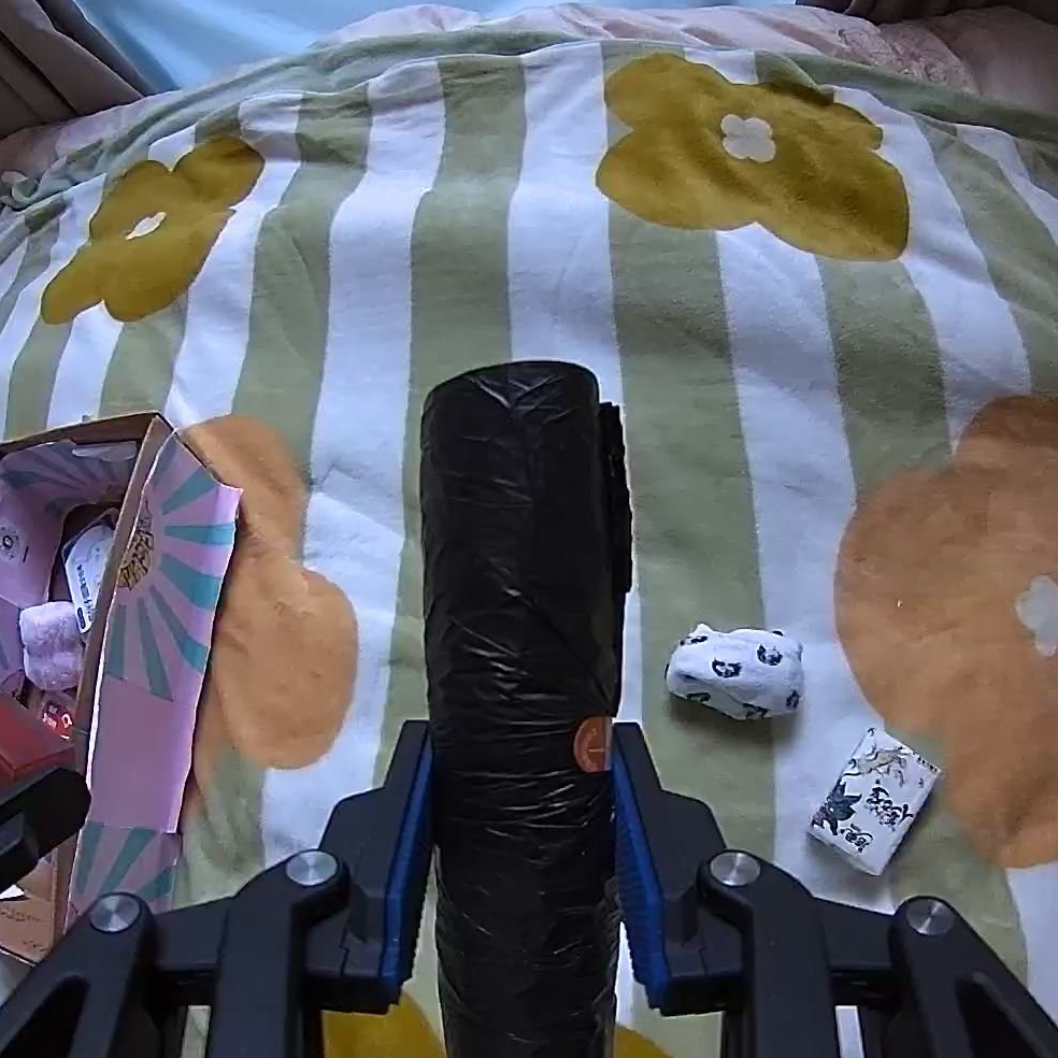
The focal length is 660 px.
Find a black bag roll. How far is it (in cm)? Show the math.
Pixel: (522, 703)
Endpoints: (432, 754), (606, 749)
Size in pixels = sqrt((606 - 432)^2 + (754 - 749)^2) = 174 px
Physical size: about 3.0 cm
Distance from the camera = focal length * physical size / size in pixels = 660 * 3.0 / 174 = 11.4 cm
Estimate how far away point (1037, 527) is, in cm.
30.3
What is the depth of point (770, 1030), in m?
0.051
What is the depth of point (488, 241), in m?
0.402
